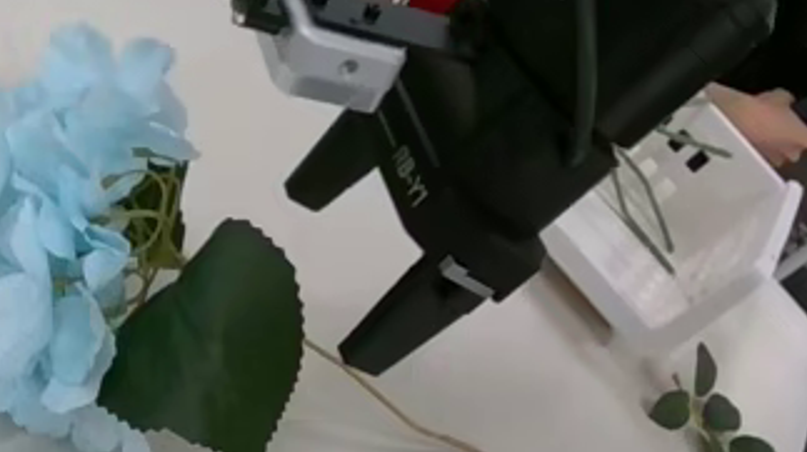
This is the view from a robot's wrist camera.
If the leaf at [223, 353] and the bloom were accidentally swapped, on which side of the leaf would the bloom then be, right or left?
Right
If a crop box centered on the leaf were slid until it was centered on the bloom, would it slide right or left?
Left
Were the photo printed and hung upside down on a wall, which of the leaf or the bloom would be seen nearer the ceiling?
The leaf
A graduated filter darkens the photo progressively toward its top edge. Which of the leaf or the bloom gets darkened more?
The bloom
